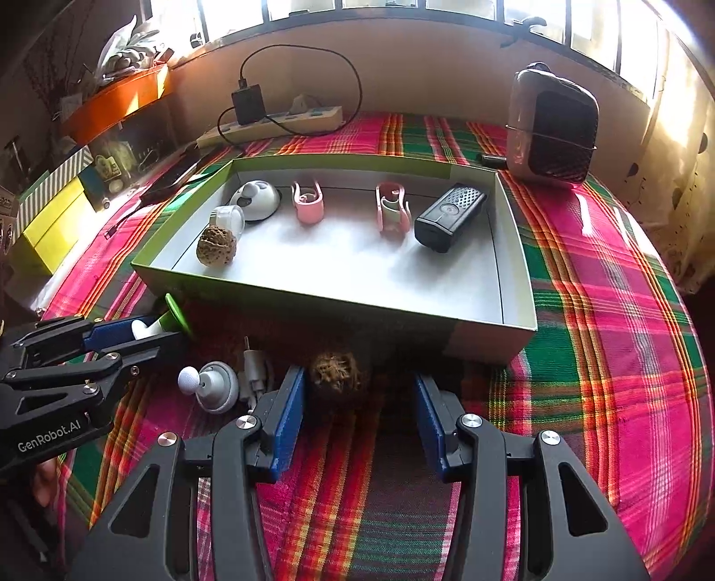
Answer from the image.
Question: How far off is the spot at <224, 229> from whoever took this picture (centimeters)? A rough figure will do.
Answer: Estimated at 16cm.

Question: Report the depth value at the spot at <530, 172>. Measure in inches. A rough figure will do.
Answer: It's 9in away.

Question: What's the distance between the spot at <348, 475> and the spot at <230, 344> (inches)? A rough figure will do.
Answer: That's roughly 4in.

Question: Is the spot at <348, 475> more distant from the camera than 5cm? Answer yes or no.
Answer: yes

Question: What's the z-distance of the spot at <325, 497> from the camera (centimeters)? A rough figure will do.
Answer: 9cm or so.

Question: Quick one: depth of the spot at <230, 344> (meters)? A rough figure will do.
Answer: The spot at <230, 344> sits about 0.14m away.

